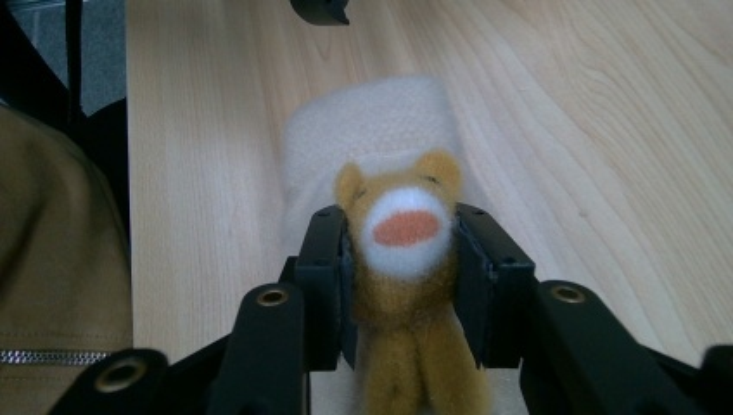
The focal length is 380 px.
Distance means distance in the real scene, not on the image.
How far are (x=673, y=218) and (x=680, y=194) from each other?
0.049 ft

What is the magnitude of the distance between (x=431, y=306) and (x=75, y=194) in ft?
0.826

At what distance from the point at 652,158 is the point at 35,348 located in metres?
0.348

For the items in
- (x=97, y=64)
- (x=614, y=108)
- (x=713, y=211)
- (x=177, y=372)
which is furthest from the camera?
(x=97, y=64)

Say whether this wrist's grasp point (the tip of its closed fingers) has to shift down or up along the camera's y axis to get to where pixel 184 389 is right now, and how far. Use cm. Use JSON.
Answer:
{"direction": "down", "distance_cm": 2.2}

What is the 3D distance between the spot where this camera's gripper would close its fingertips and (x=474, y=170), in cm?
10.8

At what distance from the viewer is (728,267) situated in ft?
0.596

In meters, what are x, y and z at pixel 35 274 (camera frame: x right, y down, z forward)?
(-0.186, 0.038, 0.210)

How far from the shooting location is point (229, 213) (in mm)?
200

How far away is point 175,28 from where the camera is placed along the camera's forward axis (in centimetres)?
24.8

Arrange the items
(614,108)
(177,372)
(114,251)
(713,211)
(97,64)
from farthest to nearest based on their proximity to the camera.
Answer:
(97,64)
(114,251)
(614,108)
(713,211)
(177,372)

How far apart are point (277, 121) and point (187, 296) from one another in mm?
106

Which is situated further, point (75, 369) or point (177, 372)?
point (75, 369)

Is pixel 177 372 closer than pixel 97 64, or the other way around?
pixel 177 372

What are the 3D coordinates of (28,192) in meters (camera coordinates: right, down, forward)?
(-0.200, -0.009, 0.221)

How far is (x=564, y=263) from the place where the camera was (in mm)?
185

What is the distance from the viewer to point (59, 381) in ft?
0.656

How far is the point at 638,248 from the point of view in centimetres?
18.6

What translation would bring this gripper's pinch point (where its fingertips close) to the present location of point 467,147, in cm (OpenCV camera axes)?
(4.8, -4.0, 9.6)

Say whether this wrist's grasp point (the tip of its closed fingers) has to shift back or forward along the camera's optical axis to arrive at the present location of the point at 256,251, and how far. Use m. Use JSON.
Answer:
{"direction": "forward", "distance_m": 0.080}

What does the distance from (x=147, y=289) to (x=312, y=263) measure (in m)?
0.154

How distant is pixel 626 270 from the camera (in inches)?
7.19

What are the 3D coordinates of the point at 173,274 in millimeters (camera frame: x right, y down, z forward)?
(-97, 34, 189)

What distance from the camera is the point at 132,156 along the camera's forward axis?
0.214 metres

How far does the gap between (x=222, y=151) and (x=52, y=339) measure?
13.8 centimetres

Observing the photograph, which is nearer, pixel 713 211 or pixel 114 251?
pixel 713 211

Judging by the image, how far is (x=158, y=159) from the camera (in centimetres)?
21.3
